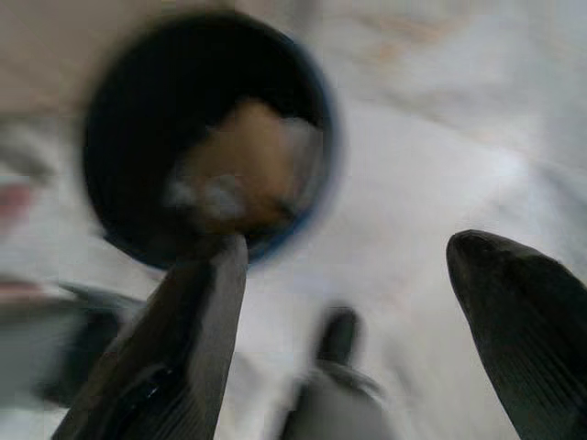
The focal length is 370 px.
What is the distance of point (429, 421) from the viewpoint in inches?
23.89

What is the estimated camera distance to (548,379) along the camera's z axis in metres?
0.06

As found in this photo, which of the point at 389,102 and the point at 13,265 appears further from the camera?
the point at 13,265

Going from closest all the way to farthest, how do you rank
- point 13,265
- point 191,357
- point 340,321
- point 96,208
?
1. point 191,357
2. point 96,208
3. point 340,321
4. point 13,265

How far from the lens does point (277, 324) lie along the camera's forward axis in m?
0.64

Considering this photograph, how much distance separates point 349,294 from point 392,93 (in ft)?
1.17

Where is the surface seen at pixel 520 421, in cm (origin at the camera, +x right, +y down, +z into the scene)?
(4.5, 4.0, 7.0)

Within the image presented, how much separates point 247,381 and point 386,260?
324mm

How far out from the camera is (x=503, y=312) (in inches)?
2.89

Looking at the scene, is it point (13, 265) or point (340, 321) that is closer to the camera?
point (340, 321)

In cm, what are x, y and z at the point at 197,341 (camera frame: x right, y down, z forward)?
(-1.5, 2.1, 6.0)

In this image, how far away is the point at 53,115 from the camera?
0.84m

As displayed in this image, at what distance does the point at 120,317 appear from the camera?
34.3 cm

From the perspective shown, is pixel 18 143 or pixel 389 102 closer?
pixel 389 102

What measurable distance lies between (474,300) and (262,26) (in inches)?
15.15

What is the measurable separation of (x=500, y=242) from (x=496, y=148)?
625 millimetres

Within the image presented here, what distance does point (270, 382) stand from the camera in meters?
0.64

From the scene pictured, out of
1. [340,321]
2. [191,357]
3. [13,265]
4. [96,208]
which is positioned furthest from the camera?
[13,265]

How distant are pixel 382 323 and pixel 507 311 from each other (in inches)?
23.10

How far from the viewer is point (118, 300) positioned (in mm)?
354

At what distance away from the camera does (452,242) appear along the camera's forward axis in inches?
3.85

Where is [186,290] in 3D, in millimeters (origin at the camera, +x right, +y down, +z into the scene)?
(-19, 14, 66)
